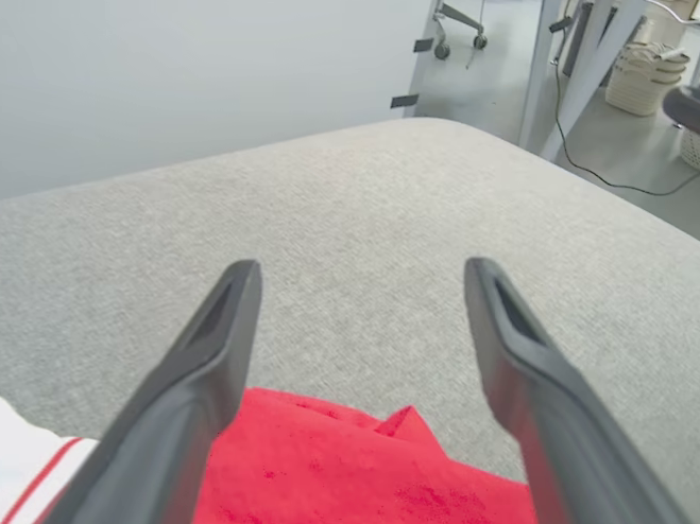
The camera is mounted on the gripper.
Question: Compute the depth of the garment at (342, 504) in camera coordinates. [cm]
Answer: 18.6 cm

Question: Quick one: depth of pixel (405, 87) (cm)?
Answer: 86.3 cm

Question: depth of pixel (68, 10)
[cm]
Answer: 48.6 cm

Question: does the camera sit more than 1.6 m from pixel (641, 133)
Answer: Yep

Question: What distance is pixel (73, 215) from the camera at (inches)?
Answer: 13.5 in

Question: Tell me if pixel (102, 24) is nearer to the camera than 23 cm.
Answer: Nope

